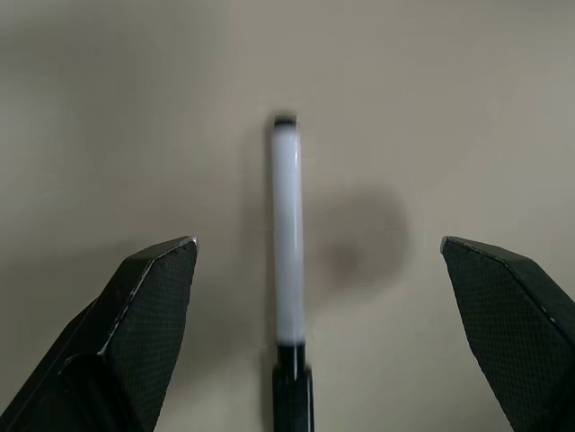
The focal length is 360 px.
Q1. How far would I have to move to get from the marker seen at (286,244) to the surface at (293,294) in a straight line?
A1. Approx. 16 mm

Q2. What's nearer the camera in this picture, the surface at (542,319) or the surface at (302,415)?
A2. The surface at (542,319)

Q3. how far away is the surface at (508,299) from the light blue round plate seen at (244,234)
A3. No light blue round plate in view

